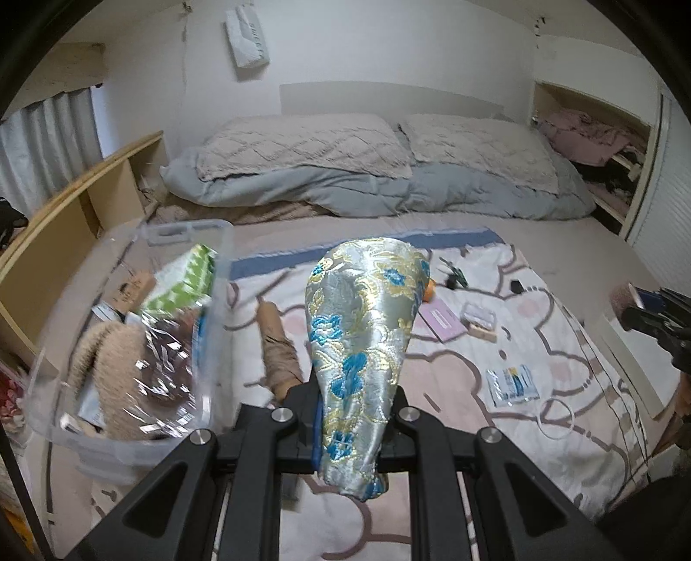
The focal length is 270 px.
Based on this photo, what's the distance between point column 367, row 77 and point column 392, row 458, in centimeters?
129.3 cm
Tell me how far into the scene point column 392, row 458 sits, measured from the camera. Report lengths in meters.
0.064 m
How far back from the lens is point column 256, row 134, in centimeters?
74.7 cm
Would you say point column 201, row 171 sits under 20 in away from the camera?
no
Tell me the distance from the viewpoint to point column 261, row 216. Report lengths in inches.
30.8 in
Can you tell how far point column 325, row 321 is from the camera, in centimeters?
10.0 cm
